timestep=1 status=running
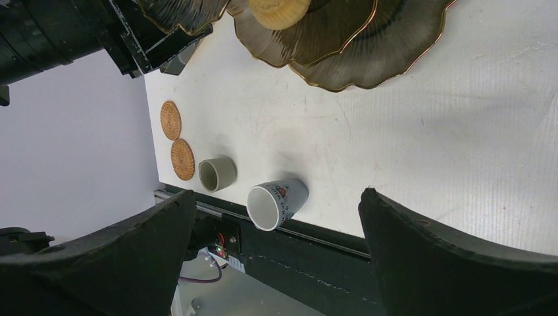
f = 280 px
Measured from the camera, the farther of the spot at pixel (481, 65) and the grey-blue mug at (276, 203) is the grey-blue mug at (276, 203).
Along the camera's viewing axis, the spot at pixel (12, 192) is 660 millimeters out.
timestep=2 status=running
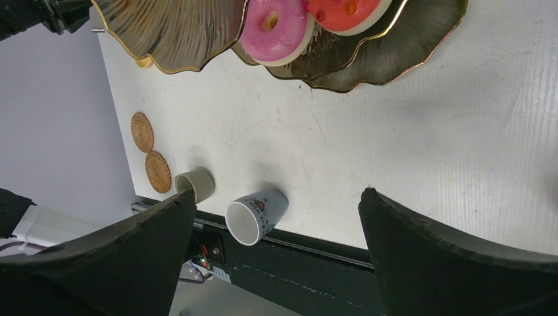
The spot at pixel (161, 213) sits 108 millimeters from the camera.
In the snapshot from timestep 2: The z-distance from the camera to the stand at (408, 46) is 286 millimeters.
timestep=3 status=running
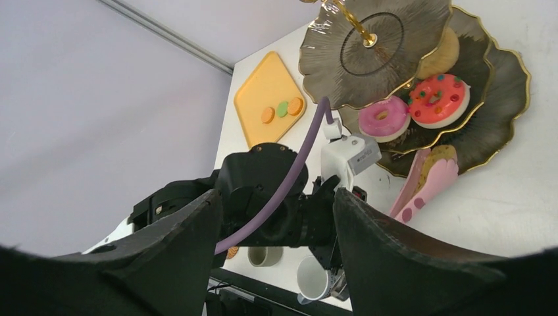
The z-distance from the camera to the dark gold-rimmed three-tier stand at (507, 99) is 386 millimeters.
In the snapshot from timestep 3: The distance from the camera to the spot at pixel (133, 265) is 61 millimeters.
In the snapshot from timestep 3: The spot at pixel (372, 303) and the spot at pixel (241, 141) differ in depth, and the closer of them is the spot at pixel (372, 303).
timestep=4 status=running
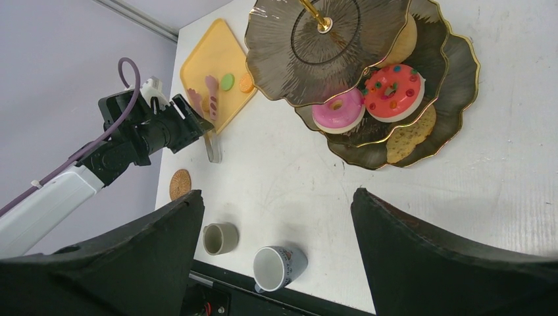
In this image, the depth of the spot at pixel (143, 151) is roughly 500 millimeters.
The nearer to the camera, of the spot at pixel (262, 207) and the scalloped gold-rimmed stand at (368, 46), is the scalloped gold-rimmed stand at (368, 46).
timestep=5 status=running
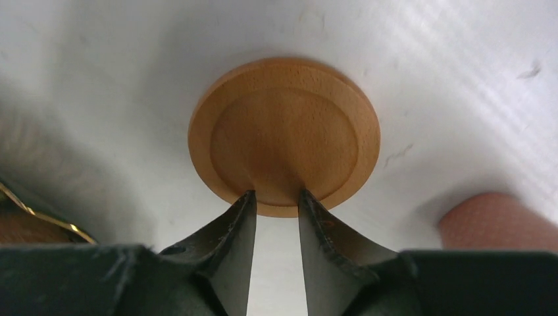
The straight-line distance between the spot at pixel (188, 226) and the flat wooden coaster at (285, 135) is 99 millimeters.
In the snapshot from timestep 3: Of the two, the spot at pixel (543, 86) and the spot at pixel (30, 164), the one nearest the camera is the spot at pixel (543, 86).
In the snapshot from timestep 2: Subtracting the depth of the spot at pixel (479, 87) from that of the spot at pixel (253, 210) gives 114 millimeters.
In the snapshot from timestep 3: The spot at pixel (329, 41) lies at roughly 350 millimeters from the camera.
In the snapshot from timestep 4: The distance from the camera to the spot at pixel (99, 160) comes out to 447 millimeters.
